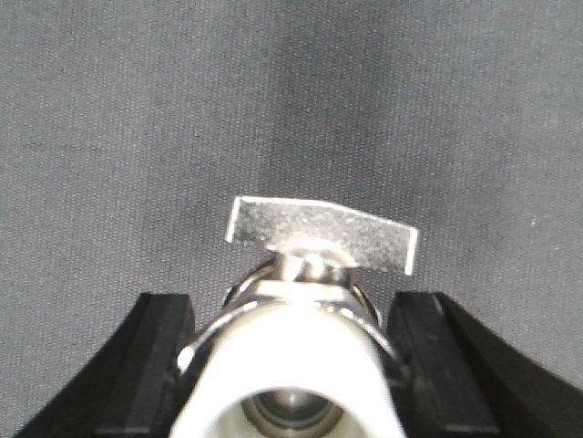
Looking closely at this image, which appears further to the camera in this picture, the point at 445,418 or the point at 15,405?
the point at 15,405

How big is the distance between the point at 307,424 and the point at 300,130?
0.138 m

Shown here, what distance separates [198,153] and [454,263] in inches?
5.16

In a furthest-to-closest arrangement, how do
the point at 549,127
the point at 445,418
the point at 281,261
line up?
the point at 549,127 > the point at 281,261 > the point at 445,418

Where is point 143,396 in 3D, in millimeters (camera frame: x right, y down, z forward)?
(-25, 33, 78)

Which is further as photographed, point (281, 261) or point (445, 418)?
point (281, 261)

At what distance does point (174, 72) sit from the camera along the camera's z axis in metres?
0.216

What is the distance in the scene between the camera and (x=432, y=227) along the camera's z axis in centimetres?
21.1

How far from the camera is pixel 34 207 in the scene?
21.9cm

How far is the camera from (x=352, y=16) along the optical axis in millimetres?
213

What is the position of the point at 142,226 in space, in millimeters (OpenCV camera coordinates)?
(-71, 11, 217)

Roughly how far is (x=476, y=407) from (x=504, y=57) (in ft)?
0.595

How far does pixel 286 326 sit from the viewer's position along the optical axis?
8.8 cm

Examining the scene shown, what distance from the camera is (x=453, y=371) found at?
0.085m

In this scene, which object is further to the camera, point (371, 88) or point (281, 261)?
point (371, 88)

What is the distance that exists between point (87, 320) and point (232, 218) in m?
0.150

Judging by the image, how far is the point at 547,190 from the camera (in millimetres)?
210

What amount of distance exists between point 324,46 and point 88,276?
157mm

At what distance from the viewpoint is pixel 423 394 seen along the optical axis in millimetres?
82

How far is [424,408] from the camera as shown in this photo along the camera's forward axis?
3.16 inches

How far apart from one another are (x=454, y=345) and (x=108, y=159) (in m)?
0.180

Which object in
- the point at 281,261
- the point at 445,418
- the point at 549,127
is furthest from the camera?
the point at 549,127

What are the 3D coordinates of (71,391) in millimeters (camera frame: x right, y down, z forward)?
(-38, 32, 78)
